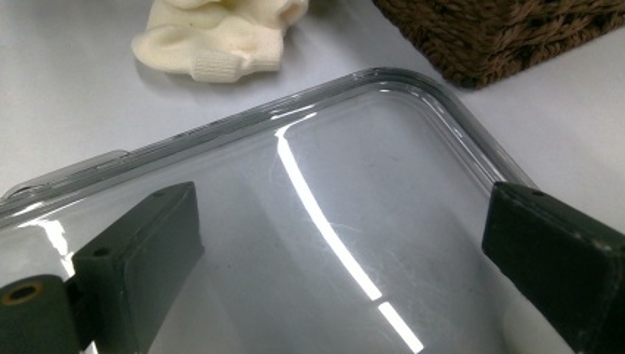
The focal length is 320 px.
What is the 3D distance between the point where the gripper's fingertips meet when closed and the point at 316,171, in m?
0.01

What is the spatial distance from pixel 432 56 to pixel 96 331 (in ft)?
0.48

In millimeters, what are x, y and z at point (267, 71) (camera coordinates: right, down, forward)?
(-20, -47, 144)

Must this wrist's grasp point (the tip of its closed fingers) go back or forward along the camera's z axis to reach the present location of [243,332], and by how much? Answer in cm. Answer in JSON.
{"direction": "back", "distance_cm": 1.9}

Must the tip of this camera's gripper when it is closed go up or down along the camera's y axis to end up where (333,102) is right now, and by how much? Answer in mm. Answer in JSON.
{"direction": "up", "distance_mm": 37}

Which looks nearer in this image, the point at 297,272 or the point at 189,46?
the point at 297,272

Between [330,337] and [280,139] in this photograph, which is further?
[280,139]

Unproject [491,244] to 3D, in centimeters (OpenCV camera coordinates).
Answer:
(4.7, 1.8, 8.3)

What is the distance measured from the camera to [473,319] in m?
0.09

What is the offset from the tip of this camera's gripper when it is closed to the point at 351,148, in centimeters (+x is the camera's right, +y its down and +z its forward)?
(0.6, -1.7, 1.1)

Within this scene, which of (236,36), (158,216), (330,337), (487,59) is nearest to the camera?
(158,216)

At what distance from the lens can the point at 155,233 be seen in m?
0.07

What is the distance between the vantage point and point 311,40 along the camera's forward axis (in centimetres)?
15.4

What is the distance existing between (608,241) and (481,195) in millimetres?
58

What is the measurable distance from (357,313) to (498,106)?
0.10 m

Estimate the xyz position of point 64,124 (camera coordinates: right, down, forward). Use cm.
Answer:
(-10.3, -2.2, 13.2)

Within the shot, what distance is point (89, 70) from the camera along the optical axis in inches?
5.80

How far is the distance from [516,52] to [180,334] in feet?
0.51

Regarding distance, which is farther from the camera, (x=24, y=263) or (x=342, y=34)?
(x=342, y=34)

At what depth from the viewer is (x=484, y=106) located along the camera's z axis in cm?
13.2

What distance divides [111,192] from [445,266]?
4.67 inches

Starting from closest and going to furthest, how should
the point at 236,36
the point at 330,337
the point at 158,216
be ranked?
the point at 158,216
the point at 330,337
the point at 236,36

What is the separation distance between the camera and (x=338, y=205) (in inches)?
4.41

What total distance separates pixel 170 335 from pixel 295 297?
0.125 feet

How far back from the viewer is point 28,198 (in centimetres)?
11.3

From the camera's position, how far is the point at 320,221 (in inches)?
4.31

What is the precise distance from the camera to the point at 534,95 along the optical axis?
13.5 centimetres
